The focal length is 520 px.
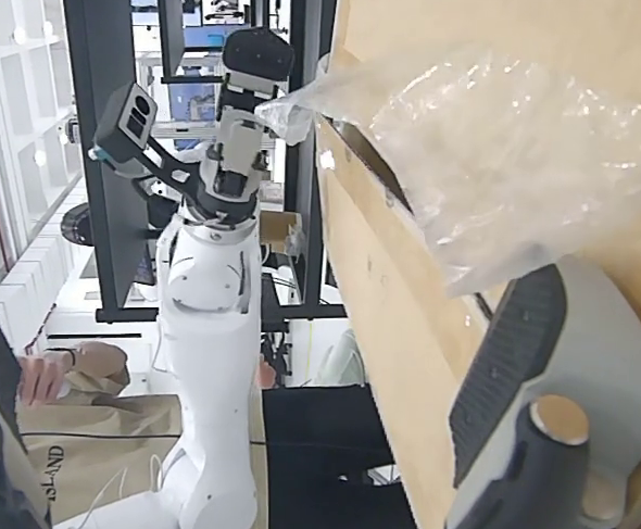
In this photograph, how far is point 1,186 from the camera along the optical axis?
15.613ft

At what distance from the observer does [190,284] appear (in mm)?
525

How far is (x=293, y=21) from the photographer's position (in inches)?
36.95

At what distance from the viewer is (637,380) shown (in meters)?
0.082

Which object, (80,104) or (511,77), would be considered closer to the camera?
(511,77)

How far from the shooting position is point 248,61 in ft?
1.403

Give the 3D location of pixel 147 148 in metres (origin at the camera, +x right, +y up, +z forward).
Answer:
(-0.157, 0.096, 0.448)

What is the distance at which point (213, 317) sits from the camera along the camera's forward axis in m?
0.546

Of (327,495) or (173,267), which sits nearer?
(173,267)

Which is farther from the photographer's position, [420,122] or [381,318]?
[381,318]

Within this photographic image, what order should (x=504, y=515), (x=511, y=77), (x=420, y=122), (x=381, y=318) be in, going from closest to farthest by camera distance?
1. (x=504, y=515)
2. (x=511, y=77)
3. (x=420, y=122)
4. (x=381, y=318)

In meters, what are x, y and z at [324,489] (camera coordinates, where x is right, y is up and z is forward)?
(-0.002, -0.333, 0.782)

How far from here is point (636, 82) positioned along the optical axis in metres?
0.091

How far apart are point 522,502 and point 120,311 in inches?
33.05

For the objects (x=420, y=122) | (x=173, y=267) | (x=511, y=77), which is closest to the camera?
(x=511, y=77)

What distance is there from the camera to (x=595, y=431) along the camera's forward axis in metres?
0.080

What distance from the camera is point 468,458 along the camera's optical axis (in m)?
0.085

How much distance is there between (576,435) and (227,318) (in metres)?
0.494

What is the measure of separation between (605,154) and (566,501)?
0.189 ft

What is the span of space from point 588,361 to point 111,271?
805 mm

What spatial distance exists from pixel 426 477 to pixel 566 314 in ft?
0.476

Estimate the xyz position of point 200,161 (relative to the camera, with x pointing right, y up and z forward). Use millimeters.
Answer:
(-110, 84, 452)

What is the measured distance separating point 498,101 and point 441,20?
0.054m
